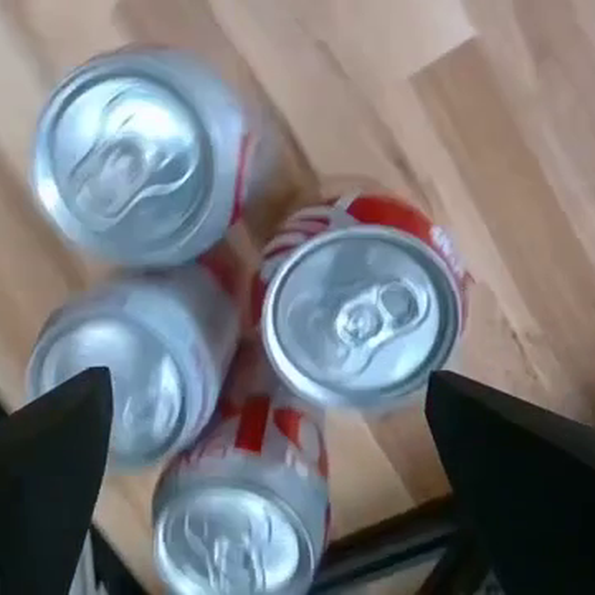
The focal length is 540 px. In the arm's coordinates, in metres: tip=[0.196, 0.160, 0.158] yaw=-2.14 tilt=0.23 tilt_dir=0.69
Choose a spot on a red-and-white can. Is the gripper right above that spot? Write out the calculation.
Red-and-white can: at (364, 314)
Where the gripper would land: (305, 311)
Gap right in the picture ~ 0.017 m
Gap up in the picture ~ 0.000 m
Picture right, in the arm's axes = (cos(yaw), sin(yaw)) = (cos(-2.14), sin(-2.14)) = (-0.539, -0.842)
Picture up, in the arm's axes = (-sin(yaw), cos(yaw)) = (0.842, -0.539)
Move = gap right * picture right + gap up * picture up = 0.017 * (-0.539, -0.842) + 0.000 * (0.842, -0.539) = (-0.009, -0.014) m
Target = tip + move = (0.196, 0.160) + (-0.009, -0.014) = (0.187, 0.146) m
Distance to move = sqrt((-0.009)**2 + (-0.014)**2) = 0.017 m
Lined up (within 0.02 m)? 0.017 < 0.02, so yes
